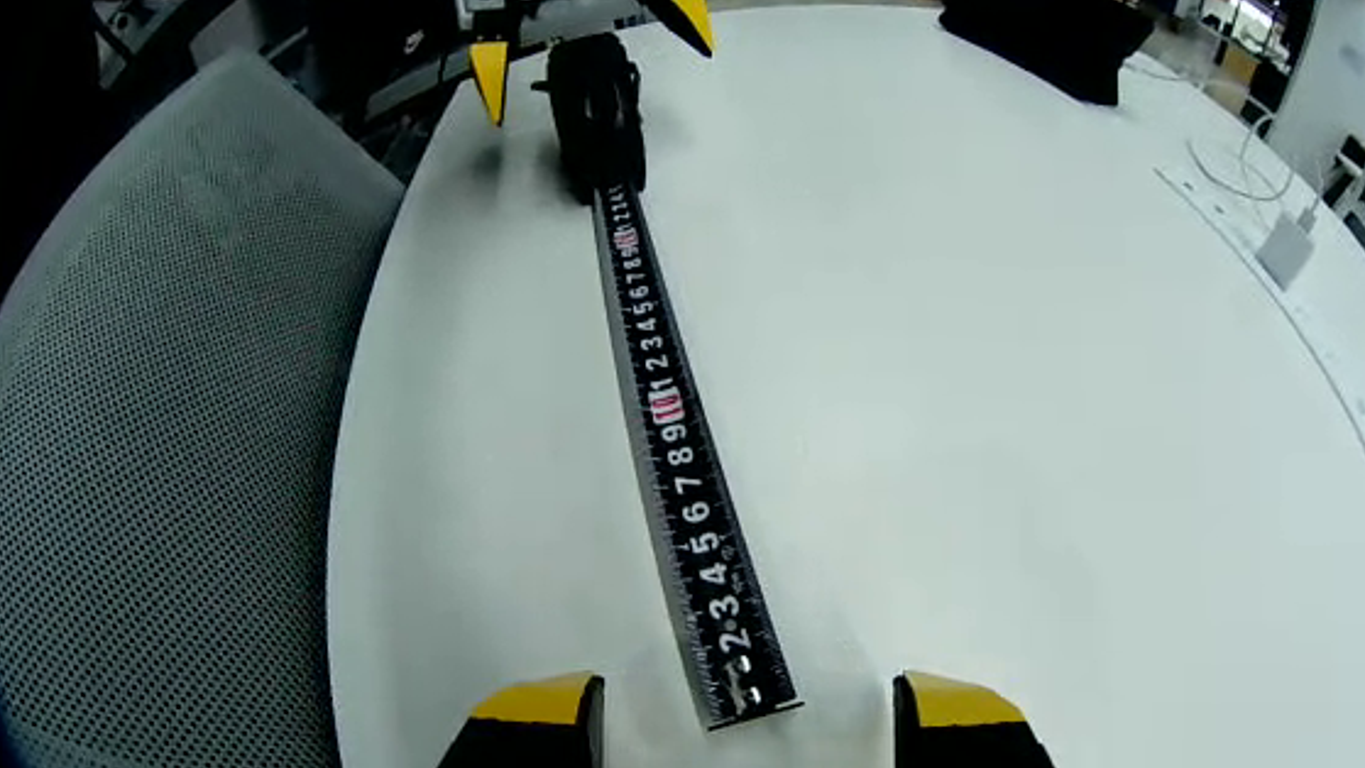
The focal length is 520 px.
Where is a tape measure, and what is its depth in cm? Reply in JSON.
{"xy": [737, 666], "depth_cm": 12.8}
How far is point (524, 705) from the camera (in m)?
0.087
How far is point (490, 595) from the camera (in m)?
0.153
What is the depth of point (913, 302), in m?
0.205
